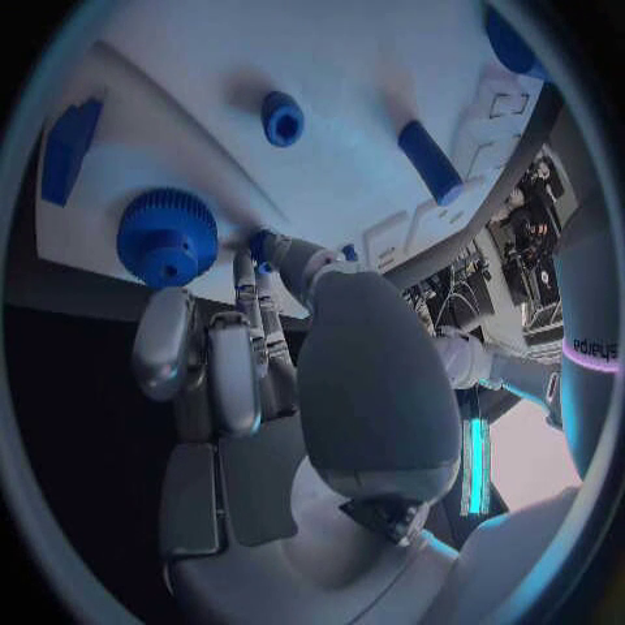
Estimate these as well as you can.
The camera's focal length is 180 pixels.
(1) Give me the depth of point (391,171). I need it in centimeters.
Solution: 9.9 centimeters
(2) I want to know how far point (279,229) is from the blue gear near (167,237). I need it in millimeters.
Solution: 80 millimeters
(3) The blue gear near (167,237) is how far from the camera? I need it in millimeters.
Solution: 71 millimeters
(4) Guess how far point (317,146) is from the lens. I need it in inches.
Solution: 2.9 inches
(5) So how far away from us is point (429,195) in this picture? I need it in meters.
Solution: 0.145 meters
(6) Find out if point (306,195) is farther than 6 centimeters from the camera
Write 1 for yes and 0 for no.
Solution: 1
